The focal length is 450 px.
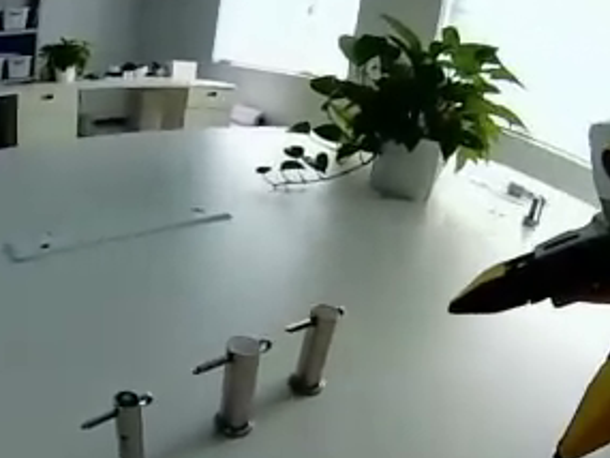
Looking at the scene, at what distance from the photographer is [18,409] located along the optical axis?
0.767 feet

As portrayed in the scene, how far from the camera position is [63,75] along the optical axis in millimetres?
2927

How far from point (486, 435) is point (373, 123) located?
61.6cm

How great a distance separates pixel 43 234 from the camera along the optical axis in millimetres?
478

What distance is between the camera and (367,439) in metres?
0.277

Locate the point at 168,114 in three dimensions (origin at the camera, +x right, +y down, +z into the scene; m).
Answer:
(-1.050, -0.943, 3.422)

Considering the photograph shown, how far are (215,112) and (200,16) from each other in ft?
5.720

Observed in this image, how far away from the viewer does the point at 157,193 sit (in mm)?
667

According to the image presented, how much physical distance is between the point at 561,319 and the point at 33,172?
2.857ft

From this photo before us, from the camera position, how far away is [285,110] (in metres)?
3.619

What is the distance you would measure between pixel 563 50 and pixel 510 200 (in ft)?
5.012

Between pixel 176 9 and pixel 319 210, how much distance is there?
16.091ft

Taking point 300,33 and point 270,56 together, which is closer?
point 300,33

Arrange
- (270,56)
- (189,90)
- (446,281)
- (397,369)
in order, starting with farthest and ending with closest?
(270,56)
(189,90)
(446,281)
(397,369)

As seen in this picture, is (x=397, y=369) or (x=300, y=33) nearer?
(x=397, y=369)

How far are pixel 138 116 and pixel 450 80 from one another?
11.465 ft

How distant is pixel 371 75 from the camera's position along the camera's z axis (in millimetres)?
906

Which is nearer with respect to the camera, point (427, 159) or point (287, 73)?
point (427, 159)

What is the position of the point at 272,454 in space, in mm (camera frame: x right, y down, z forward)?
(-18, 136, 251)

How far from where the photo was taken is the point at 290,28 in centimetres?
355.5

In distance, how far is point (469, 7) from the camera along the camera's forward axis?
2.416 meters

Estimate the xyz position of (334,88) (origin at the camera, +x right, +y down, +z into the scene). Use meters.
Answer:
(0.060, -0.268, 0.836)

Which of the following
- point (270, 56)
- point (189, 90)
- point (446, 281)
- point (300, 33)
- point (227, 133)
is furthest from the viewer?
point (270, 56)
